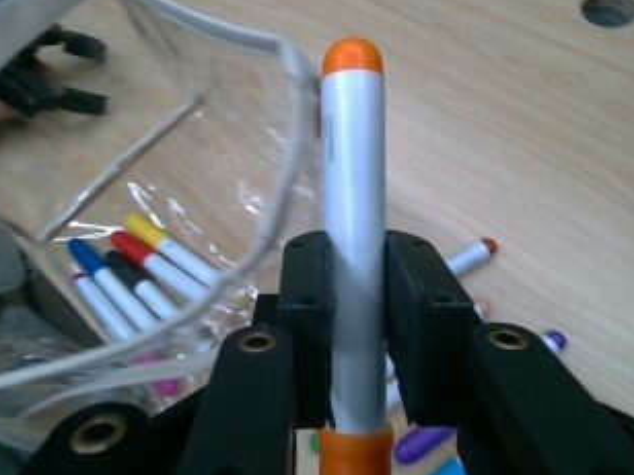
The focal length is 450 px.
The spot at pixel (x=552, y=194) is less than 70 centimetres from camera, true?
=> Yes.
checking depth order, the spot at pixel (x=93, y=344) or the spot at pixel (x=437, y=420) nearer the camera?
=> Should be the spot at pixel (x=437, y=420).
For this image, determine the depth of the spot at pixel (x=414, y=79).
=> That's 40.9 centimetres.
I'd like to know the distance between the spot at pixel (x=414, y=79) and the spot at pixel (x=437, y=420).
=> It comes to 38.0 centimetres.
